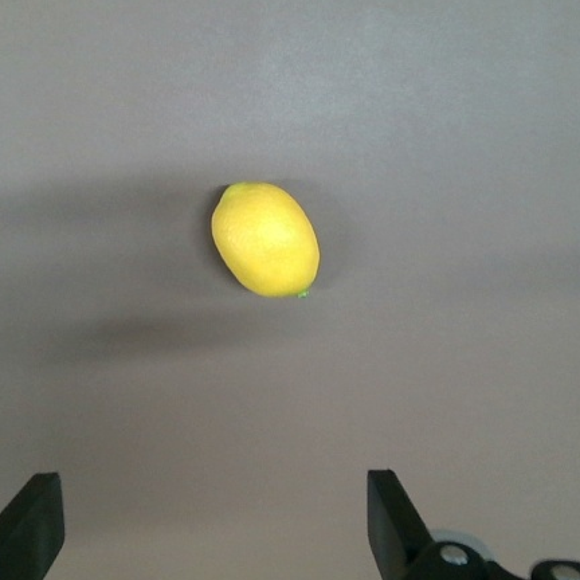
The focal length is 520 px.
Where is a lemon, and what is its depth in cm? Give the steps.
Position in the image: (263, 234)
Edges: (265, 183), (265, 296)
Size in pixels = 296 - 183 = 113 px
Physical size ≈ 7.5 cm
Depth = focal length · physical size / size in pixels = 520 · 7.5 / 113 = 34.5 cm
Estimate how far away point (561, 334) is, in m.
0.420
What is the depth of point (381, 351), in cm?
42.1
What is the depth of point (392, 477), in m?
0.143
